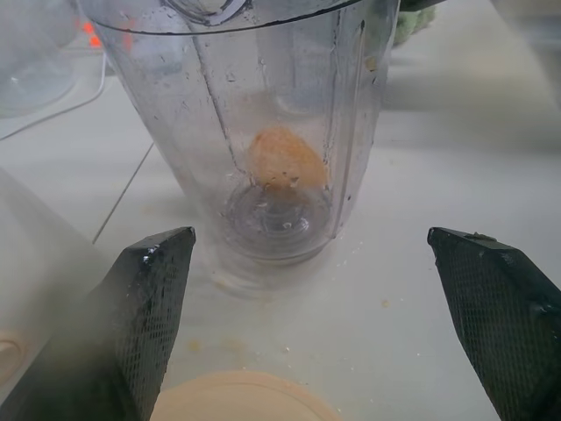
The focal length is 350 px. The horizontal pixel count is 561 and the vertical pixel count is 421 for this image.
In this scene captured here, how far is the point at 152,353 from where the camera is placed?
69 millimetres

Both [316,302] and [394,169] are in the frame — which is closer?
[316,302]

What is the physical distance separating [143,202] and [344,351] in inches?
7.44

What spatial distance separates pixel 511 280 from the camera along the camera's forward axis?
0.066 metres

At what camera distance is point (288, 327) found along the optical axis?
0.199 meters

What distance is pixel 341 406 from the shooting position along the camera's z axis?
0.546 feet

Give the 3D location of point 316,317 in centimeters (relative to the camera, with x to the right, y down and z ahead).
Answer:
(2.1, 6.1, 20.1)

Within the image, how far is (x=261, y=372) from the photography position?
0.599 feet

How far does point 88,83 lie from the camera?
1.405ft

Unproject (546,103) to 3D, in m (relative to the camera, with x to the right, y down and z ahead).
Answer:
(0.246, -0.101, 0.317)

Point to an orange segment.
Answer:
(286, 160)

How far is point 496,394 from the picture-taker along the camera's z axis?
7.0 centimetres

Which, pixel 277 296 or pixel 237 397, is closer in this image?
pixel 237 397

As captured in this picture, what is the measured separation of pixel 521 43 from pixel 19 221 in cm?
50.8

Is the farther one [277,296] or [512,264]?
[277,296]

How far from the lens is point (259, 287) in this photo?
218 mm

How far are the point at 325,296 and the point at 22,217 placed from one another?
0.523ft
